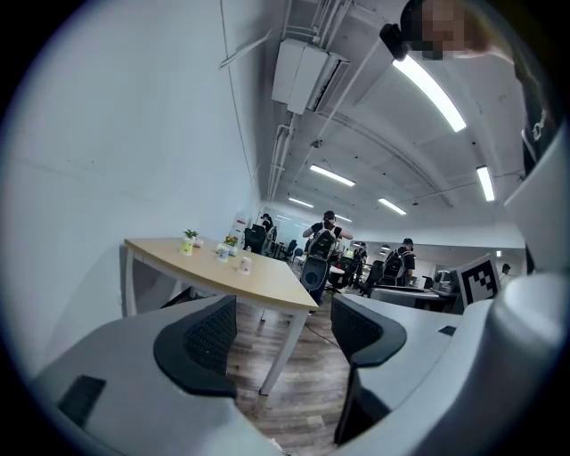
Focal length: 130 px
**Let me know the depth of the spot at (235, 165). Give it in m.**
1.85

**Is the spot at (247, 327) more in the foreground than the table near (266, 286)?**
Nope.

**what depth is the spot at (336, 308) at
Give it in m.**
0.08

